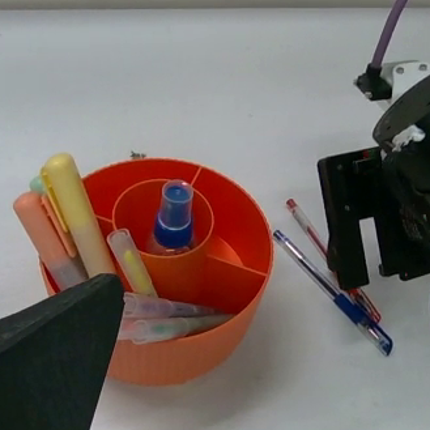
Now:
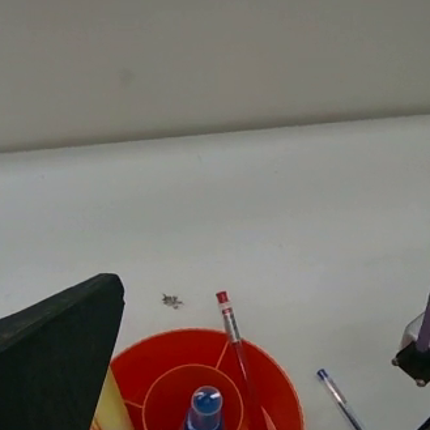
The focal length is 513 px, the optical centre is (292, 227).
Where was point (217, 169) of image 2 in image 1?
[186, 40]
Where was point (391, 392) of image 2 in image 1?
hidden
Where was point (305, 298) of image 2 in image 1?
[274, 162]
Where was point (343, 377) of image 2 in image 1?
[309, 232]
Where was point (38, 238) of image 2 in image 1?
out of view
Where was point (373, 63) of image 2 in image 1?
out of view
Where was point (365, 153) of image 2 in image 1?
[337, 37]
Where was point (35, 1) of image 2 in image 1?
out of view
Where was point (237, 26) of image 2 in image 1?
out of view
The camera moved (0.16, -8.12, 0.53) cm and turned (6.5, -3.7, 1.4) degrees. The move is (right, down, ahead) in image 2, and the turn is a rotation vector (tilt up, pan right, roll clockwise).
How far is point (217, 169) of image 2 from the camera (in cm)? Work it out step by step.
In image 1: (186, 40)
Lens distortion: small
Corrected for the turn = (186, 40) rotated by (-6.5, 3.7, -1.4) degrees = (219, 107)
Disparity in y = 107 - 169 = -62 px
Pixels from centre = 107 - 227 = -120 px
Depth = (focal length * move down - pixels from centre * move ahead) / disparity = (513 * (-8.12) - (-120) * 0.53) / (-62) = (-4165.56 - (-63.6)) / (-62) = -4101.96 / (-62) = 66.2 cm
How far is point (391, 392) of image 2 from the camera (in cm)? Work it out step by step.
In image 1: hidden, so can't triangulate
Depth ~ 47.6 cm
